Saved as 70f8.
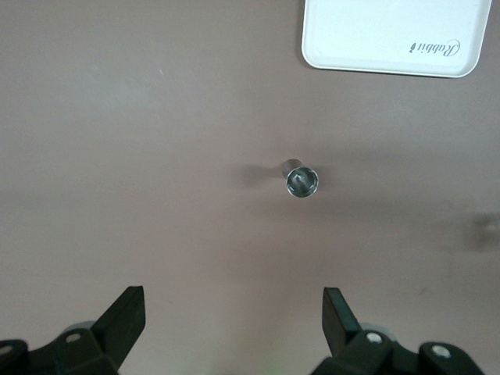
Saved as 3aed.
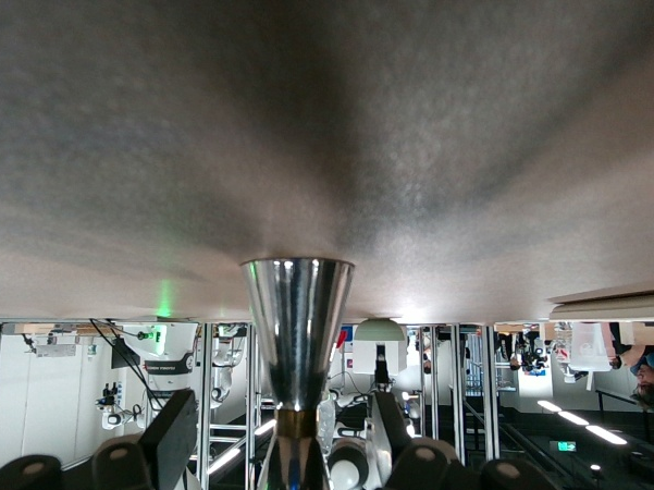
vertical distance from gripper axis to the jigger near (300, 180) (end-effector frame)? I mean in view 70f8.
A correction of 0.053 m up.
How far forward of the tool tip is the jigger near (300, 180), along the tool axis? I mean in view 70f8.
Estimated 0.297 m.
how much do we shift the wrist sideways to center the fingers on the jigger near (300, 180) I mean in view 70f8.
For the jigger near (300, 180): 0.082 m to the right.
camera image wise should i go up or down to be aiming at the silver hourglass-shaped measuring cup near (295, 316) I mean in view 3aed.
Looks like up.
